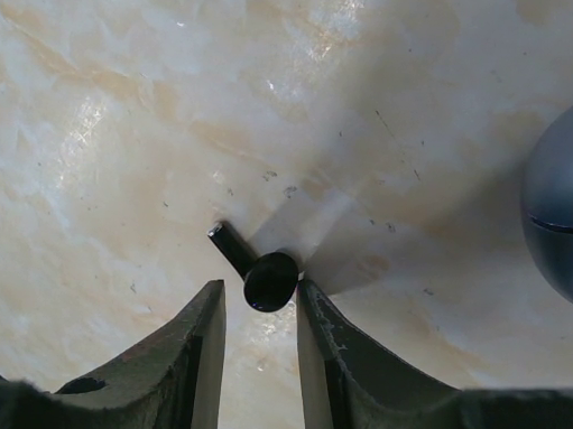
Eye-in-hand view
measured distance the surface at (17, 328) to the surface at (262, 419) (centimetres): 14.2
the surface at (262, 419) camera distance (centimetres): 20.5
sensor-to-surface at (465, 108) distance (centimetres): 10.3
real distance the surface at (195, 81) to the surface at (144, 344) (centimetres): 6.8
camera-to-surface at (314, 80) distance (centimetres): 11.2
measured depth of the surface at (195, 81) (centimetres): 12.4
